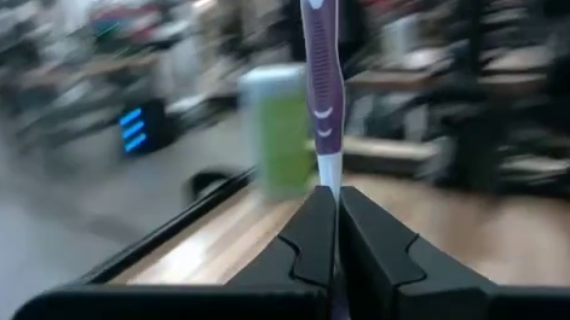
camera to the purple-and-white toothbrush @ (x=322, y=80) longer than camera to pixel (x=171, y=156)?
no
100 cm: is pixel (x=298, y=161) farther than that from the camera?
no
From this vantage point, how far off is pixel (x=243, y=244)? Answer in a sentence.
Its depth is about 56.3 cm.
